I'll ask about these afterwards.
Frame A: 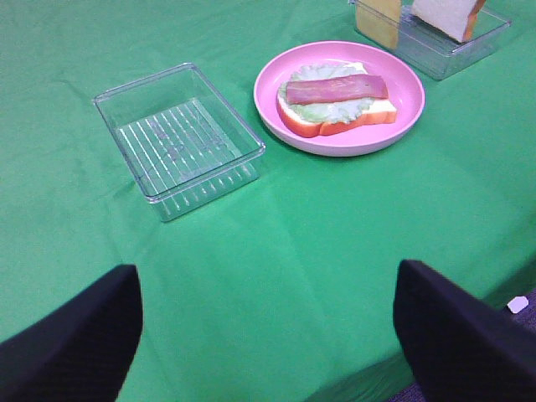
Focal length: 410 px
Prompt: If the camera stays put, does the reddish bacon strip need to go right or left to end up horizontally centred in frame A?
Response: Left

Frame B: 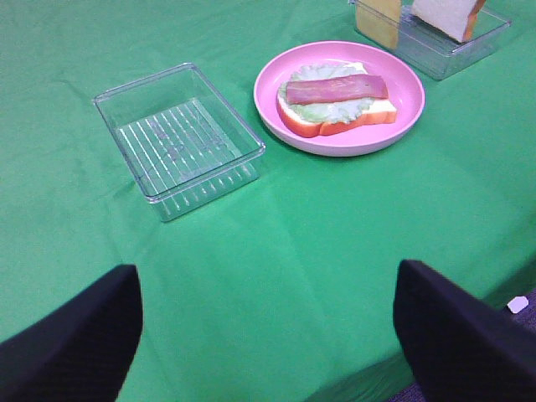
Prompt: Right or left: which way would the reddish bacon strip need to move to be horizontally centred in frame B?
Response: Left

